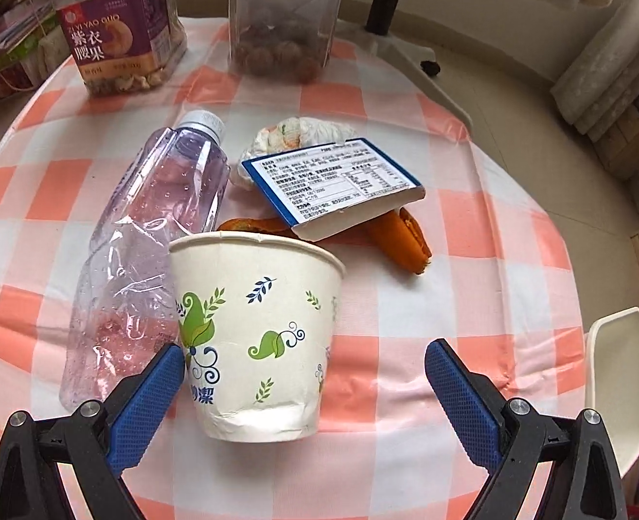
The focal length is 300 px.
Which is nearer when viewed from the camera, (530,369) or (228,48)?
(530,369)

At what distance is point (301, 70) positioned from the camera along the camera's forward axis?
23.3cm

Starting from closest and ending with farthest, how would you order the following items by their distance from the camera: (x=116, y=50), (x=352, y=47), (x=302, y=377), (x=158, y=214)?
1. (x=302, y=377)
2. (x=158, y=214)
3. (x=116, y=50)
4. (x=352, y=47)

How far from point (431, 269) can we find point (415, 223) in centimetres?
3.4

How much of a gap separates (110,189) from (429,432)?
266mm

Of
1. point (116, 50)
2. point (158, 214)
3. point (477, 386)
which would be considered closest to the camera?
point (477, 386)

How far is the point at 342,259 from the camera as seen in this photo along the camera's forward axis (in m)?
0.182

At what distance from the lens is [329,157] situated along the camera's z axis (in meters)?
0.172

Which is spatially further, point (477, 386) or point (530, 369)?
point (530, 369)

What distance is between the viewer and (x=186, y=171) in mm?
144

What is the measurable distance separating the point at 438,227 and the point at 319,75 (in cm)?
17.9

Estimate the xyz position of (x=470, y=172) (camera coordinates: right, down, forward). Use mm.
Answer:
(129, -74, 223)

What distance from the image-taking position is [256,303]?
10.7cm

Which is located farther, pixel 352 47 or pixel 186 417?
pixel 352 47

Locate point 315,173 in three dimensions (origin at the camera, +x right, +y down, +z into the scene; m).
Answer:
(-0.002, -0.047, 0.159)

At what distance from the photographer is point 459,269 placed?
7.62 inches

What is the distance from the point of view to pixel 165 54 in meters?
0.200

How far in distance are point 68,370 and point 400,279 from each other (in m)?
0.218

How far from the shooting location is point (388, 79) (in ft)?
0.867

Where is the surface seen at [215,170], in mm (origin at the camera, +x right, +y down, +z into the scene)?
(-58, -51, 158)

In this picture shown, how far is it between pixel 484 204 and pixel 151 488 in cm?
30.1

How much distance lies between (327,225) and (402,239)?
54 millimetres

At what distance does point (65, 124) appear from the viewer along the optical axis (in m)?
0.188
